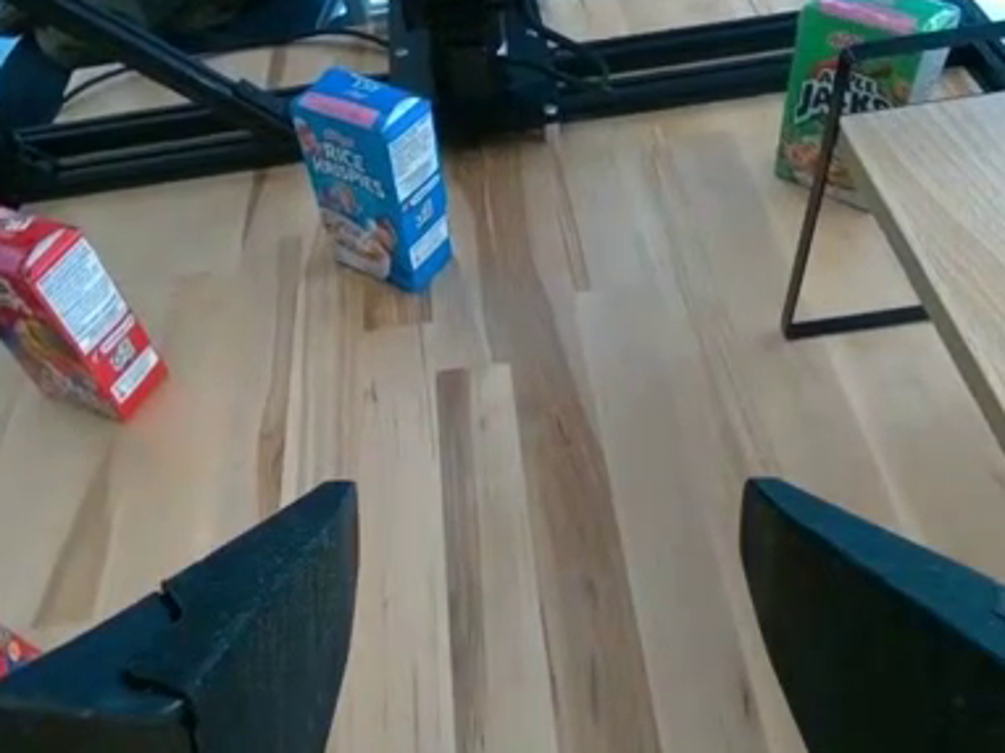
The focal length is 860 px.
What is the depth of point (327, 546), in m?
0.089
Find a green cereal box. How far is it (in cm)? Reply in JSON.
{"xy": [864, 11], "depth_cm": 47.0}
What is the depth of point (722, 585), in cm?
40.3
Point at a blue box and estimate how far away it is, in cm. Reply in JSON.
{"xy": [361, 119], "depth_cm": 46.2}
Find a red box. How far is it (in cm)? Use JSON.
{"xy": [27, 275], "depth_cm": 42.1}
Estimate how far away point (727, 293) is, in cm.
51.8
